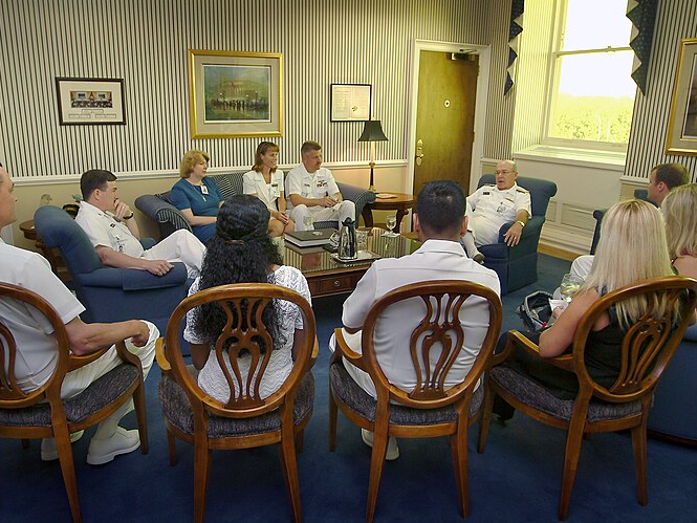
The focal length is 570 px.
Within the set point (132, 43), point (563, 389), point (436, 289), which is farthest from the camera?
point (132, 43)

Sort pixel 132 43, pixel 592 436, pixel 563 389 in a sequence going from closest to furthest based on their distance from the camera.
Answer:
1. pixel 563 389
2. pixel 592 436
3. pixel 132 43

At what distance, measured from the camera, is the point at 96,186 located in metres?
3.15

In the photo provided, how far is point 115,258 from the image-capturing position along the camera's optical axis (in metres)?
3.16

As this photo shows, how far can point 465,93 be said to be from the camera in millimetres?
6840

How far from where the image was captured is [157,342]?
6.93ft

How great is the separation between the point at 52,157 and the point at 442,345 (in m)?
4.07

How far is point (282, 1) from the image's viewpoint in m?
5.40

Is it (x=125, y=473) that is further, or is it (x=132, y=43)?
(x=132, y=43)

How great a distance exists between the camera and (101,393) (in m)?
2.08

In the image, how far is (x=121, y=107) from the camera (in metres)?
4.84

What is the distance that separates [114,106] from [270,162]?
1416 mm

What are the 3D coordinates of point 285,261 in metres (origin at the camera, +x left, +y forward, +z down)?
(0.41, 3.69, 0.00)

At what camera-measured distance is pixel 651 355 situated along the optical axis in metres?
2.00

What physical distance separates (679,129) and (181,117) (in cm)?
443

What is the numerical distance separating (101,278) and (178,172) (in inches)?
94.4

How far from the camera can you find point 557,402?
211cm

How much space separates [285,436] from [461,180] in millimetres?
5679

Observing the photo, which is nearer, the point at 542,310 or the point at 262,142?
the point at 542,310

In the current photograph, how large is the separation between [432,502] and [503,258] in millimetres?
2641

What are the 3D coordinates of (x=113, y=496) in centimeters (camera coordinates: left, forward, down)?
(90, 216, 90)

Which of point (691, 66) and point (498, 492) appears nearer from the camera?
point (498, 492)

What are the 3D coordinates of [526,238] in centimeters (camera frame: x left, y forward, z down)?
(-145, 470, -19)
